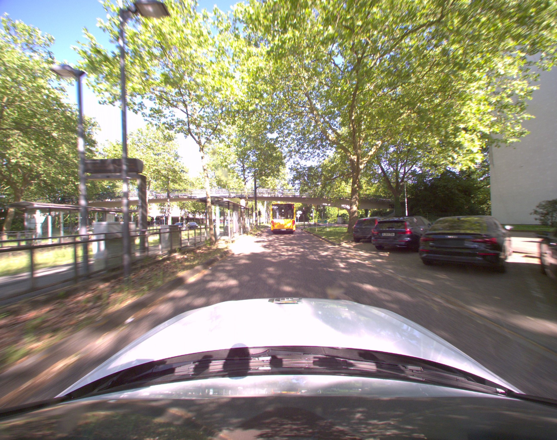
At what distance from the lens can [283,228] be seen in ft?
68.6

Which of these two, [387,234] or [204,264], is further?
[387,234]

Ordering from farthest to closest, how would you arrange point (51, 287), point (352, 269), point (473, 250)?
1. point (352, 269)
2. point (473, 250)
3. point (51, 287)

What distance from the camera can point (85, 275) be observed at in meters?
4.33

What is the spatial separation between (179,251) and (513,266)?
411 inches

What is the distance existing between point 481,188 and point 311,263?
122ft

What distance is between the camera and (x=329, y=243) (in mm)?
12867

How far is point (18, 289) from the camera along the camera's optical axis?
129 inches

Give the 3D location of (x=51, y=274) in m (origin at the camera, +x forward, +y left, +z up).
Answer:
(4.80, 5.31, -1.27)

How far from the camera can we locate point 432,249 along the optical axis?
18.3 ft

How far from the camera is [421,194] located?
32.2 metres

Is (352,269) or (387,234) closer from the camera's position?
(352,269)

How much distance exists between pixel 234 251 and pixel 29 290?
6974mm

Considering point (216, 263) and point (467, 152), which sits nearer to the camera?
point (216, 263)

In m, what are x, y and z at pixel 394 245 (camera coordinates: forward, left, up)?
(8.64, -4.64, -1.11)

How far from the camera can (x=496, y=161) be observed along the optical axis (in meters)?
17.2

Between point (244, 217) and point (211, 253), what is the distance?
1010 cm

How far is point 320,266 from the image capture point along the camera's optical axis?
6.69 m

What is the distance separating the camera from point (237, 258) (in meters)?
8.24

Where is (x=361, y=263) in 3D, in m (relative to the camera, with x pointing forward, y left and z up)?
(7.00, -2.64, -1.47)

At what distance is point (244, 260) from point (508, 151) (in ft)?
72.6

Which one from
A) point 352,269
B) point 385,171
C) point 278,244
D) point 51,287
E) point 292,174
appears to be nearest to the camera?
point 51,287

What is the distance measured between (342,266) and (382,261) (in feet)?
5.27
